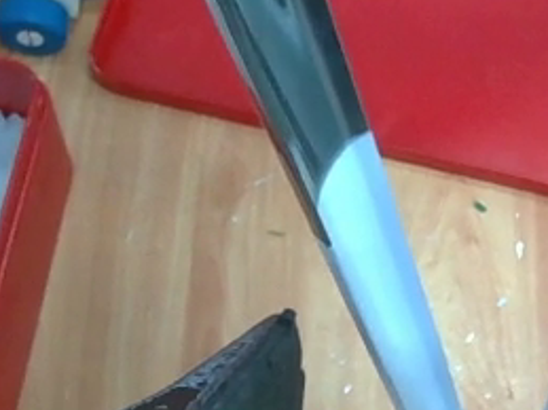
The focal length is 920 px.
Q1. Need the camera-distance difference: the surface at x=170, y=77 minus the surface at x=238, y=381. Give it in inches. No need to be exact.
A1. About 12 inches.

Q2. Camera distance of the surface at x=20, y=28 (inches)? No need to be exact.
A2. About 15 inches.

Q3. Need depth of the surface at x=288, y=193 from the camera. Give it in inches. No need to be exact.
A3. About 15 inches.

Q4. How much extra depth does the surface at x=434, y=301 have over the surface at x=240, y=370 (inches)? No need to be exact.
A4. About 10 inches.

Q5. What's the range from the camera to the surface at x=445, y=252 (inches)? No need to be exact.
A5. About 15 inches.

